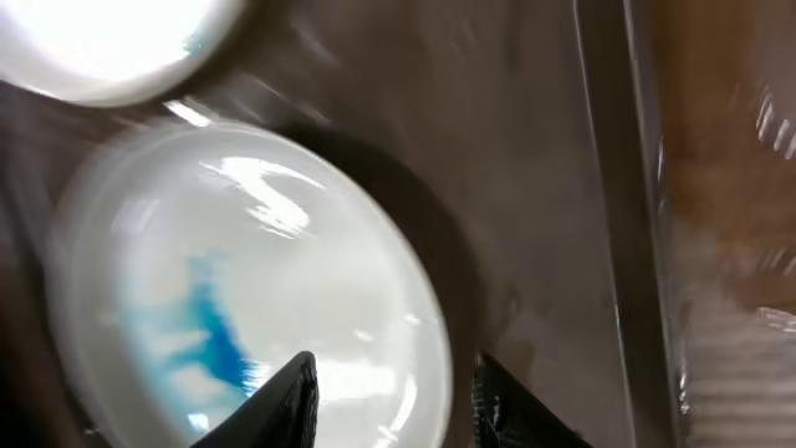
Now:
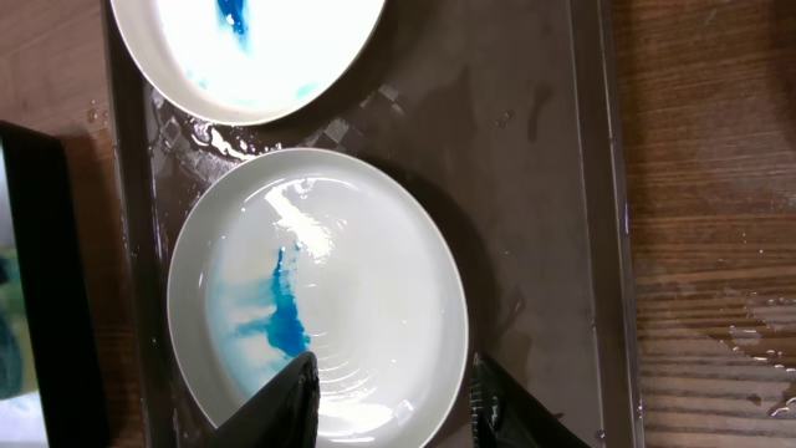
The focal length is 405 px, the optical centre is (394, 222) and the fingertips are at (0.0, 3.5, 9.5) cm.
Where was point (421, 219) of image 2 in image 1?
[371, 213]
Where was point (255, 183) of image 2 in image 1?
[149, 174]
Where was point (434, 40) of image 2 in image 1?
out of view
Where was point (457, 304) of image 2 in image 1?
[431, 314]
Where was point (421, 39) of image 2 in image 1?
out of view
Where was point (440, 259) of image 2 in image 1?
[402, 258]
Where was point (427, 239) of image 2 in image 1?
[382, 235]
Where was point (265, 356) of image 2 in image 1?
[208, 390]
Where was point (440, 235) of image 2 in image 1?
[398, 231]
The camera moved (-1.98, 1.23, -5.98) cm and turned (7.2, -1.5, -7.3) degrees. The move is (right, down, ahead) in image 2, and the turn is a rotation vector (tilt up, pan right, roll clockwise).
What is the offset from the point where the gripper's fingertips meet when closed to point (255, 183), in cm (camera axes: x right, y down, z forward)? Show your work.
Match in image 1: (149, 174)
Lens distortion: small
Without the rotation = (149, 174) rotated by (-7.2, 1.5, 7.3) degrees = (171, 196)
Shift in x = 171 - 255 = -84 px
Pixels from centre = 171 - 394 = -223 px
Depth = (focal length * move right - pixels from centre * move ahead) / shift = (405 * (-1.98) - (-223) * (-5.98)) / (-84) = (-801.9 - 1333.54) / (-84) = -2135.44 / (-84) = 25.4 cm
Right of the camera = (x - centre x) * depth / focal length = (255 - 394) * 25.4 / 405 = -8.7 cm
Down from the camera = (y - centre y) * depth / focal length = (183 - 222) * 25.4 / 405 = -2.4 cm
Offset = (right, down, depth) - fingertips = (-8.7, -2.4, 25.4) - (0.0, 3.5, 9.5) = (-8.7, -5.9, 15.9) cm
Would the fingertips close on that exact spot? no
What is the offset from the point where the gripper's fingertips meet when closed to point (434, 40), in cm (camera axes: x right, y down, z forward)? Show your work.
Match in image 1: out of view, so can't triangulate
Estimated depth ~ 21.6 cm
Right of the camera = (x - centre x) * depth / focal length = (434 - 394) * 21.6 / 405 = 2.1 cm
Down from the camera = (y - centre y) * depth / focal length = (40 - 222) * 21.6 / 405 = -9.7 cm
Offset = (right, down, depth) - fingertips = (2.1, -9.7, 21.6) - (0.0, 3.5, 9.5) = (2.1, -13.2, 12.1) cm
Would the fingertips close on that exact spot? no
